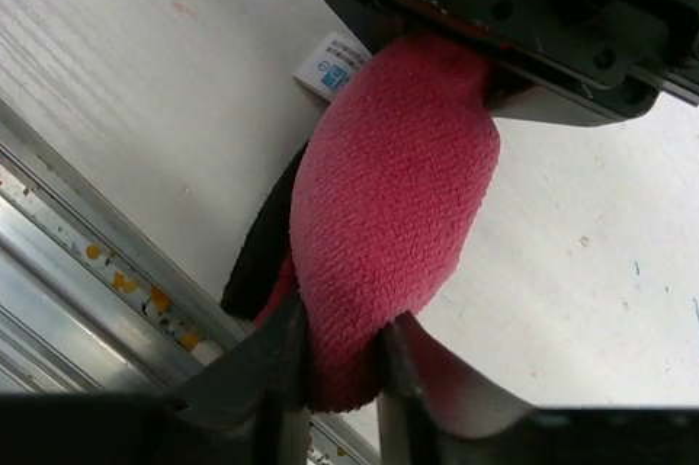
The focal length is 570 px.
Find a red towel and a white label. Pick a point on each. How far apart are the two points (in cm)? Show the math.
Red towel: at (400, 159), depth ≈ 13.4 cm
White label: at (339, 57), depth ≈ 18.3 cm
Offset in the image plane ≈ 4.2 cm
Depth offset = 18.3 − 13.4 = 4.9 cm
Distance = √(offset in the image plane² + depth offset²) = √(4.2² + 4.9²) = 6.5 cm
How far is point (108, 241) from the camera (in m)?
0.146
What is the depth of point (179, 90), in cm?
15.9
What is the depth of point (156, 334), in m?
0.146
